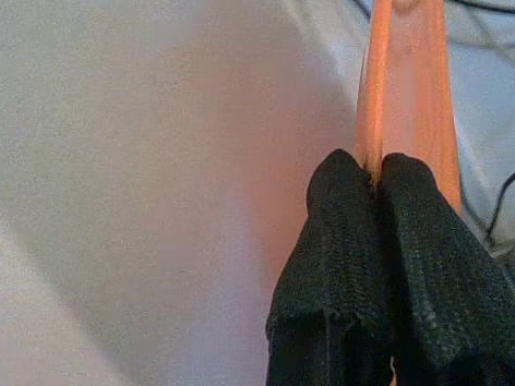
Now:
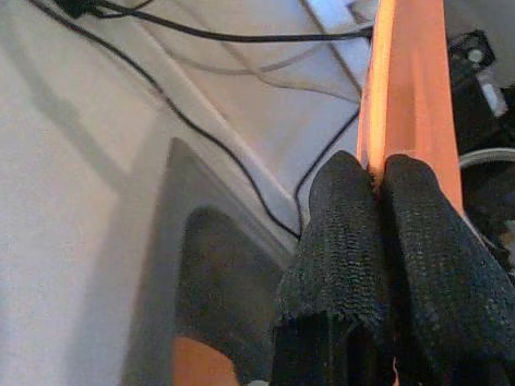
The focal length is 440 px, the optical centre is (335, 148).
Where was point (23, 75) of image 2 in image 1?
[301, 17]
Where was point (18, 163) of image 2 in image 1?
[298, 98]
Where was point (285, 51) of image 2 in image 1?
out of view
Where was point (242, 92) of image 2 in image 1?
[472, 67]
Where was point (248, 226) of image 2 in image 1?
hidden
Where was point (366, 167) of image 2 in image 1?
on the gripper
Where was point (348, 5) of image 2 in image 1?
out of view
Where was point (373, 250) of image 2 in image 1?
on the gripper
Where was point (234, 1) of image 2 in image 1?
out of view
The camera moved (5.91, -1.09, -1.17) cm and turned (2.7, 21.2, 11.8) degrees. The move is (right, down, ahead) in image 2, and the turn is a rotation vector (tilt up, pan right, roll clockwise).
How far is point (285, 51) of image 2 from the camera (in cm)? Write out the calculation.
Match in image 1: out of view, so can't triangulate
Estimated depth ≈ 51.9 cm
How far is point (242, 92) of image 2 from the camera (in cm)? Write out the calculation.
Match in image 1: (472, 67)
Lens distortion: small
Corrected for the turn = (472, 67) rotated by (-2.7, -21.2, -11.8) degrees = (289, 82)
Parallax in x = 289 - 242 = 47 px
Pixels from centre = 289 - 335 = -46 px
Depth = (focal length × move right - pixels from centre × move ahead) / parallax = (440 × 5.91 - (-46) × (-1.17)) / 47 = (2600.4 - 53.82) / 47 = 2546.58 / 47 = 54.2 cm
